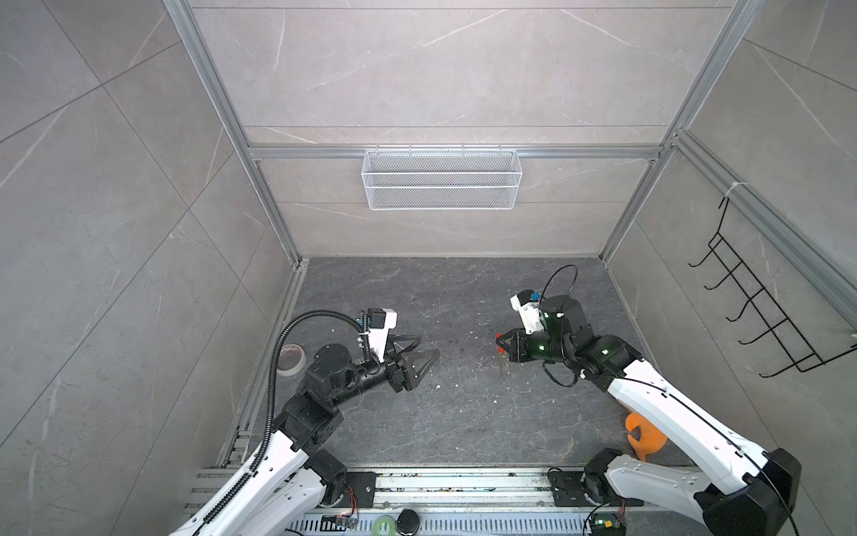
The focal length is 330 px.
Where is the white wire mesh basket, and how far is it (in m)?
(483, 184), 0.897 m
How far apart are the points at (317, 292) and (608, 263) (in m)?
1.097
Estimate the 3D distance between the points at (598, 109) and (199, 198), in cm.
102.6
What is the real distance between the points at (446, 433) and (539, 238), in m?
0.744
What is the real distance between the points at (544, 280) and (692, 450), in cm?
77.6
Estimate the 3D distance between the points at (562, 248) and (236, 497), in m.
1.144
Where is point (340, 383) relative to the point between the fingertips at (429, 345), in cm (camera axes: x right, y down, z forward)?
-13.9, 3.6, -12.7
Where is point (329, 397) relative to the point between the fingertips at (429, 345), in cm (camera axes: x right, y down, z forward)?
-15.4, 5.8, -13.3
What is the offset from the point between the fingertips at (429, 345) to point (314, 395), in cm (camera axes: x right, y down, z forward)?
-18.7, 6.3, -10.6
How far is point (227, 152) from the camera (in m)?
0.878
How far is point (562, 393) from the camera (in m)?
0.900
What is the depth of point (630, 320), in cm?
111.3
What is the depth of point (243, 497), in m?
0.441
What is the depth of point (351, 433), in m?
0.837
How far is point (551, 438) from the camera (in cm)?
83.4
